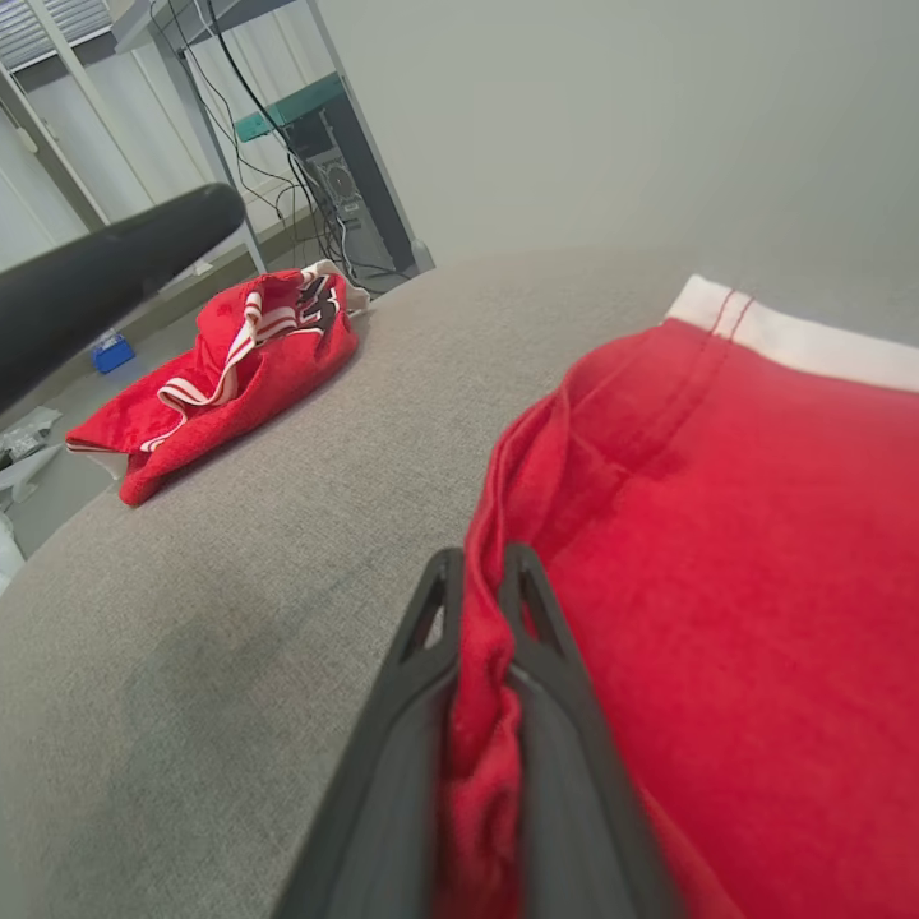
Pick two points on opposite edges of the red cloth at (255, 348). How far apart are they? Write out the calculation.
Actual size ≈ 19.4 cm
Edges: (117, 452), (346, 281)
Apparent size = √((346 - 117)² + (452 - 281)²) = 286 px
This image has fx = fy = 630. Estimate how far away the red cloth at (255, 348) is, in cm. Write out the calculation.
Depth = focal length · actual size / apparent size = 630 · 19.4 / 286 = 42.7 cm
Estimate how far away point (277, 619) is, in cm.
24.7
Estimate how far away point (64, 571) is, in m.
0.383
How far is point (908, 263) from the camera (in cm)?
27.7
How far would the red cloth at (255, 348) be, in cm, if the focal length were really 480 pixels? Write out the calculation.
Depth = focal length · actual size / apparent size = 480 · 19.4 / 286 = 32.6 cm
